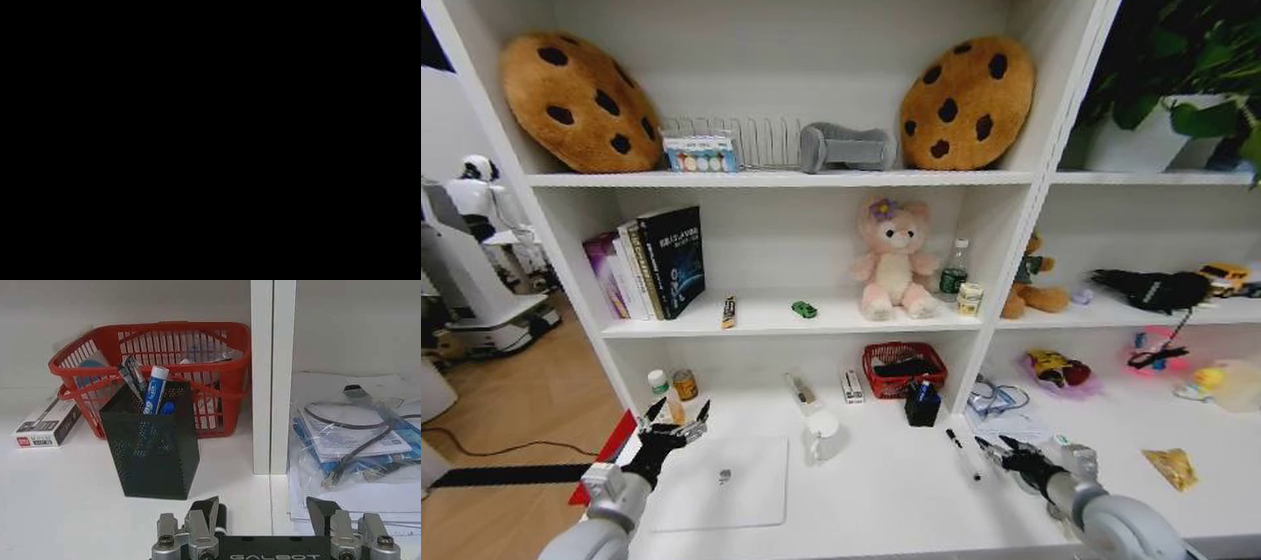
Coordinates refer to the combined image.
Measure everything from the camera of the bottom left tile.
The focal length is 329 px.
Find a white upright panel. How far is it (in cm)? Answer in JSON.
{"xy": [277, 346], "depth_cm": 30.1}
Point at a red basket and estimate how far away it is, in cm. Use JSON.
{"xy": [201, 367], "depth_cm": 37.3}
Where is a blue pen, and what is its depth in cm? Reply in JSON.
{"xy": [155, 388], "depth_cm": 33.5}
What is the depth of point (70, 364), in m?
0.436
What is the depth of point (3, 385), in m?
0.591
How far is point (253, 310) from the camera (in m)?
0.283
